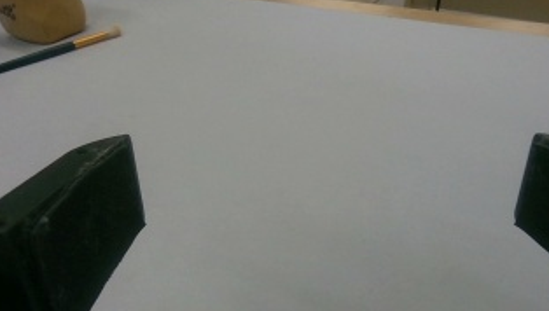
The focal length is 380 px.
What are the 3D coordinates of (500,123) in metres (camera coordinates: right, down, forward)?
(0.150, -0.021, 0.240)

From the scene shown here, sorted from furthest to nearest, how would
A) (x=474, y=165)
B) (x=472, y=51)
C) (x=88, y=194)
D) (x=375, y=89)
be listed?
(x=472, y=51)
(x=375, y=89)
(x=474, y=165)
(x=88, y=194)

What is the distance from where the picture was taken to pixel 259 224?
19.1 centimetres

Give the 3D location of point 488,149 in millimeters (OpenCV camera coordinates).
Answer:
(130, -4, 220)

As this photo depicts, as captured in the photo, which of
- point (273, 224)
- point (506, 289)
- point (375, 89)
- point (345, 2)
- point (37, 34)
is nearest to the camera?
point (506, 289)

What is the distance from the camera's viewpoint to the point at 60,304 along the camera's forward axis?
64mm

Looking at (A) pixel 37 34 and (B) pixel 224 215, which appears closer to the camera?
(B) pixel 224 215

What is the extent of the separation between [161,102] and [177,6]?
9.13 inches

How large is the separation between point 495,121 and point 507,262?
117 mm

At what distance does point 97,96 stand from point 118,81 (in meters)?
0.027

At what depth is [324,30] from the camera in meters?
0.389

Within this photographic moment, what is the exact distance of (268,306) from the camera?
155 mm

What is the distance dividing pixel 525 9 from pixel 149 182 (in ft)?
5.012

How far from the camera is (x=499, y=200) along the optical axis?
18.8 centimetres

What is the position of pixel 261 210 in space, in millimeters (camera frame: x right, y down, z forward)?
(-6, 29, 198)

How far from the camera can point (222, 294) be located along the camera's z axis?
16.2cm

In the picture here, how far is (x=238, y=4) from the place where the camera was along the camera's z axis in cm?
46.6

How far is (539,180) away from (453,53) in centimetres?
28.6

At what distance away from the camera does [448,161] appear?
21.5 centimetres

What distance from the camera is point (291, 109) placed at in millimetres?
273

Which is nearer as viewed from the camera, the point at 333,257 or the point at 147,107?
the point at 333,257

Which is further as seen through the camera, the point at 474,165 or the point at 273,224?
the point at 474,165

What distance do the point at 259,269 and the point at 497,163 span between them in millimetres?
149
